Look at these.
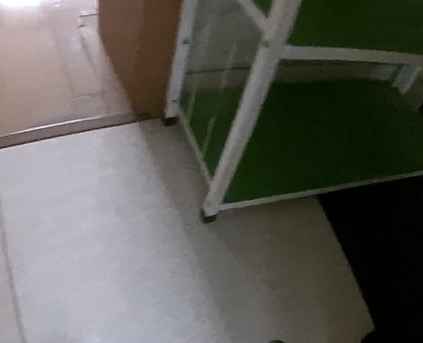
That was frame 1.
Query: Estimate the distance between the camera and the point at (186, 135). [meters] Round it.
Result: 0.68 m
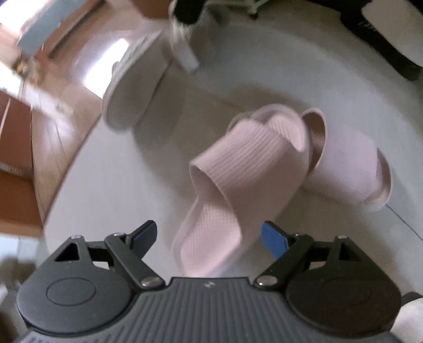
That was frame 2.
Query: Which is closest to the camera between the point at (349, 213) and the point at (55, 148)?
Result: The point at (349, 213)
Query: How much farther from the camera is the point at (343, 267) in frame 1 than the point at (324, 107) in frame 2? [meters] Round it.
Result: 0.36 m
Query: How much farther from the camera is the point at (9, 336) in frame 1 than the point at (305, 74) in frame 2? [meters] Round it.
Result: 0.16 m
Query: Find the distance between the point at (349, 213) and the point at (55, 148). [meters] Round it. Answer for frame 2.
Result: 0.78 m
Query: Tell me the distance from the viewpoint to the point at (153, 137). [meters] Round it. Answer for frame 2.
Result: 0.34 m
